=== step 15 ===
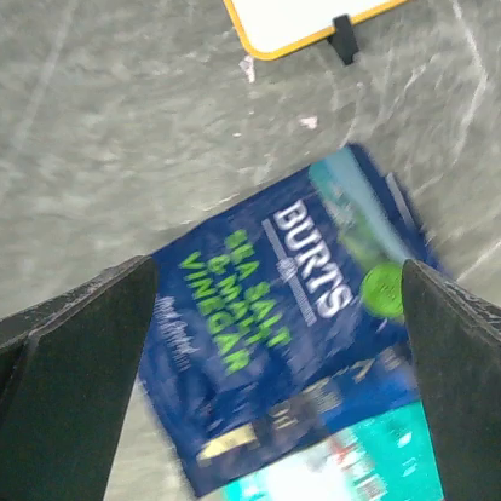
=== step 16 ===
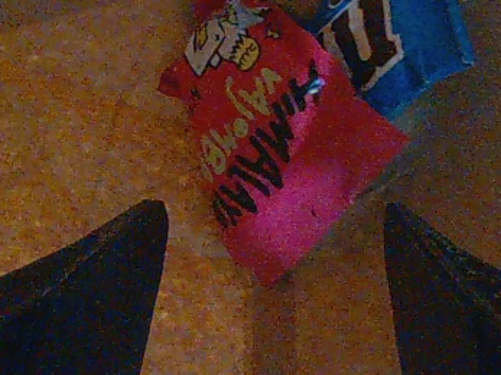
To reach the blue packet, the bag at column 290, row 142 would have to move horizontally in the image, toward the right.
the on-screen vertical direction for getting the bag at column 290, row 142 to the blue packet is up
